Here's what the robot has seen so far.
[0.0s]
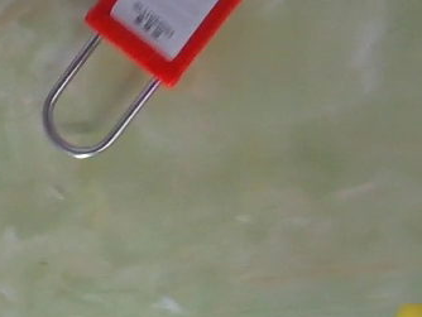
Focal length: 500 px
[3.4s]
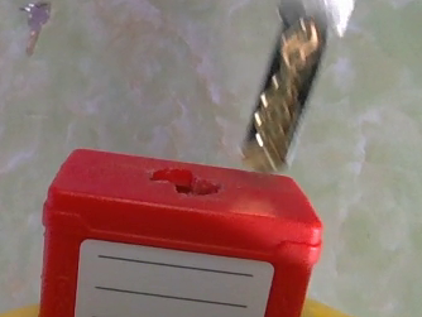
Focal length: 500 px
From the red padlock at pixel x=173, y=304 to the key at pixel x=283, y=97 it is 3.3 cm.
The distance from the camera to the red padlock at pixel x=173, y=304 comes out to 7.0 cm.
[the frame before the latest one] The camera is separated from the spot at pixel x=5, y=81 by 18.3 cm.
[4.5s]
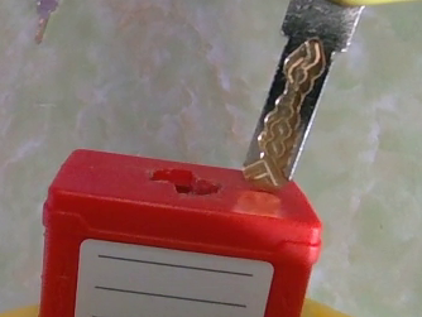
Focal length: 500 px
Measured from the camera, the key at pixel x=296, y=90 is 7.3 cm away.
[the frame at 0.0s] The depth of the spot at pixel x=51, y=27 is 18.1 cm.
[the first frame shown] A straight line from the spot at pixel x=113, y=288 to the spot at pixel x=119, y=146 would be 5.8 cm long.
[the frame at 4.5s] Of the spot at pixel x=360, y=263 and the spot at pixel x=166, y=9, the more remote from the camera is the spot at pixel x=166, y=9.
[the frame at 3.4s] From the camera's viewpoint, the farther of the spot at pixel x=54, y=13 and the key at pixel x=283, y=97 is the spot at pixel x=54, y=13.
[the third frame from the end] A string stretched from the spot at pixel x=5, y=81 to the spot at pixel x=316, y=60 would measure 11.9 cm.
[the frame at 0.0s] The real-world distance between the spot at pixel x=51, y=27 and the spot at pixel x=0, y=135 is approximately 4.7 cm.
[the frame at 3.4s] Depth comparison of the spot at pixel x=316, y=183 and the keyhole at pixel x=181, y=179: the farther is the spot at pixel x=316, y=183.
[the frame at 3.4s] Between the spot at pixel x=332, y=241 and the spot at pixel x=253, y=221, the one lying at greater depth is the spot at pixel x=332, y=241.
